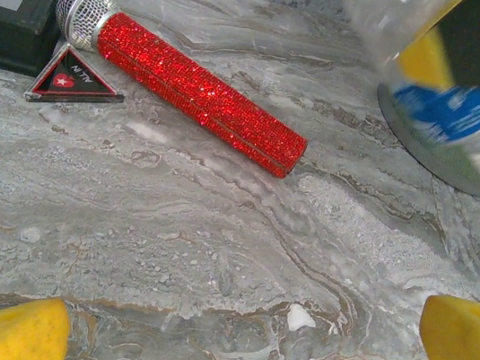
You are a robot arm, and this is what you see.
- What's the span of the glittery red stick along its longest direction? (Unit: cm) Leave out the unit.
= 18.3
- Tell me how wide the glittery red stick is. (Unit: cm) Leave out the unit.
= 3.7
- How far does the camera sit from the small black-and-red triangular sign? (Unit: cm) Leave out the unit.
= 26.7
- From this vantage point, how far off is the glittery red stick? (Unit: cm) Leave out the unit.
= 27.3
